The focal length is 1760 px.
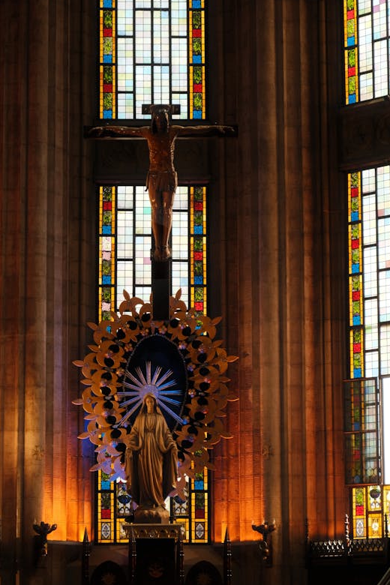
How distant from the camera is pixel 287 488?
29418 mm

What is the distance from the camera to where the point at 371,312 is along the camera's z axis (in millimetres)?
30428

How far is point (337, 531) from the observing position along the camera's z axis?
29771mm

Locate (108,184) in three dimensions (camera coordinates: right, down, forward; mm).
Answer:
(-1565, -1958, 31732)

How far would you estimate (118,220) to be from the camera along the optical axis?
31638 mm

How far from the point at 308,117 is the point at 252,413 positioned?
5369 millimetres

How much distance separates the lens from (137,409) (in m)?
28.9

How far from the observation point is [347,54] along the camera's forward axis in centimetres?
3162

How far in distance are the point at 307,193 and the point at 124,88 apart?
405 centimetres

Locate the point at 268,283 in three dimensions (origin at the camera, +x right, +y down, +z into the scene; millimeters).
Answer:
(1266, -148, 30162)

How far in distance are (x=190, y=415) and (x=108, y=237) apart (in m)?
4.17

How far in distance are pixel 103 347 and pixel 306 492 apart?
4.19 m

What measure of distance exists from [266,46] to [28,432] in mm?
7923

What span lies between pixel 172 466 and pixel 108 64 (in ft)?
26.7

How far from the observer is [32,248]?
1181 inches

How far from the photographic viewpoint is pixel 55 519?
29597mm

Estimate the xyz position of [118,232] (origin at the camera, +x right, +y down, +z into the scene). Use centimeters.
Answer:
(-137, -109, 3160)

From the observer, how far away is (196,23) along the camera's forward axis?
3232 cm
